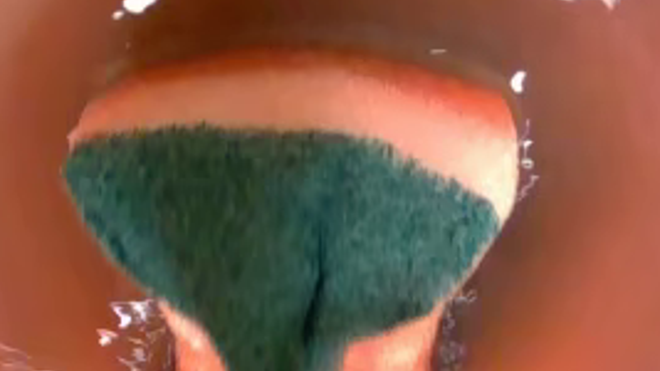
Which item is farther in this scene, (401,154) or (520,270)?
(520,270)

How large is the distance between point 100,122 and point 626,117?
67mm

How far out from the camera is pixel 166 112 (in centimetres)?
8.3

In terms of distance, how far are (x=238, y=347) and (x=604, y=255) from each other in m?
0.055

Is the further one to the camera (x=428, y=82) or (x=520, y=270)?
(x=520, y=270)

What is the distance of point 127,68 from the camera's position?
111 millimetres

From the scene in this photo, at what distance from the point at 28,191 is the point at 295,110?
0.190 feet

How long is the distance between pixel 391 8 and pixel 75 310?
0.068 metres

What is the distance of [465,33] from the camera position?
4.13 inches

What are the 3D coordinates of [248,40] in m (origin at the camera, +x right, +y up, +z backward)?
(-0.011, 0.020, -0.108)

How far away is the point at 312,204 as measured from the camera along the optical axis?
8.1 centimetres

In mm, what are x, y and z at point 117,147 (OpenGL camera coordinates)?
(-22, 4, -83)

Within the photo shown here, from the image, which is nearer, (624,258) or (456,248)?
(456,248)

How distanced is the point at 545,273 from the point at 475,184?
0.039 metres

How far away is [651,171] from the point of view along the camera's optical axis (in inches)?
4.28

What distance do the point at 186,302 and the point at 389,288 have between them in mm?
22

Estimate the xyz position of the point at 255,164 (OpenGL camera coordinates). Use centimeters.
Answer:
(-0.8, 0.2, -8.0)

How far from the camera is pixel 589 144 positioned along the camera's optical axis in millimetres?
108

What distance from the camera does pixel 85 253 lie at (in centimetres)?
12.2

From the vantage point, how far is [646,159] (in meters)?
0.108

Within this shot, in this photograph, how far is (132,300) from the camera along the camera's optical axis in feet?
0.405
